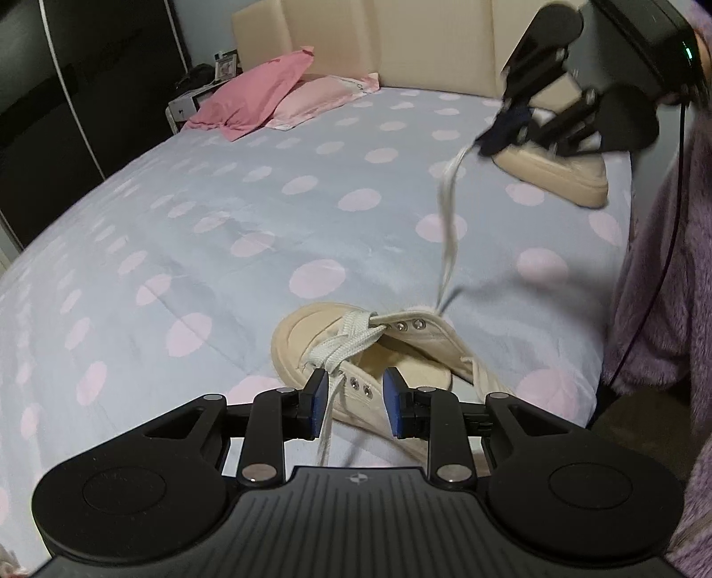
Pixel (x=86, y=345) lies at roughly 40.7 cm from the camera.
From where the picture was taken, pixel (x=308, y=106) is about 95.8 cm away.
Of pixel (x=201, y=305) and pixel (x=266, y=124), the camera is closer to pixel (x=201, y=305).
